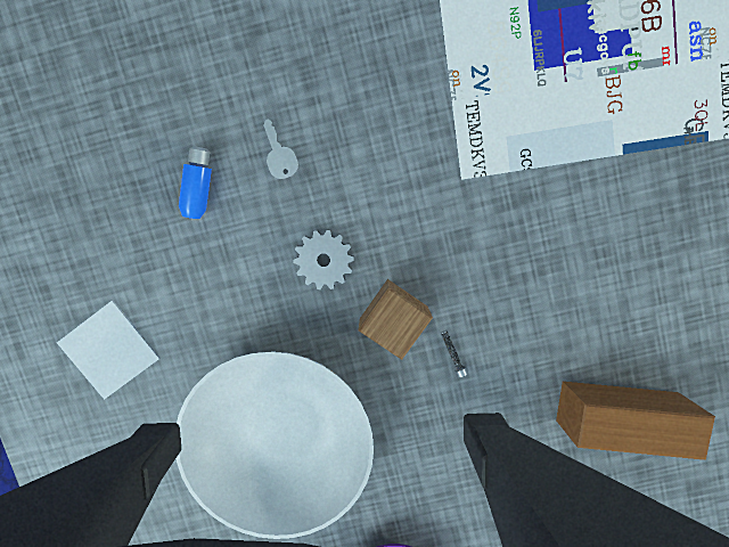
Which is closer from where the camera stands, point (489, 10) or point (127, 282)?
point (489, 10)

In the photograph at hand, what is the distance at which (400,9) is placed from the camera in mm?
364

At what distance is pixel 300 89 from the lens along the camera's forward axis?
375 millimetres

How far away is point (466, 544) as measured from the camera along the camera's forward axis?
43.0 cm

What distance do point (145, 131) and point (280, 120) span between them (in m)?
0.10

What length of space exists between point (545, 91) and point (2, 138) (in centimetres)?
41.3

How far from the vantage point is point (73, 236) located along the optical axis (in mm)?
396

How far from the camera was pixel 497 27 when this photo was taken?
1.195 ft

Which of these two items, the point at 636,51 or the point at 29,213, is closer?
the point at 636,51

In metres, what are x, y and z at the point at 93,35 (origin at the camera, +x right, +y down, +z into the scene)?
(-0.201, -0.176, 0.372)

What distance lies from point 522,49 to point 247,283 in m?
0.27

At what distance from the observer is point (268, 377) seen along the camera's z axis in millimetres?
404

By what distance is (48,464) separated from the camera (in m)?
0.43

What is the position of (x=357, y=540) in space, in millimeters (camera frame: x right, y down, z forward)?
(-6, 230, 432)

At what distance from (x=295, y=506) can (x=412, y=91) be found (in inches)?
13.30

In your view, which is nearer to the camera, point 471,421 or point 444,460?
point 471,421

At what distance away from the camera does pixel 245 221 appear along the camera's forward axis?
391 mm
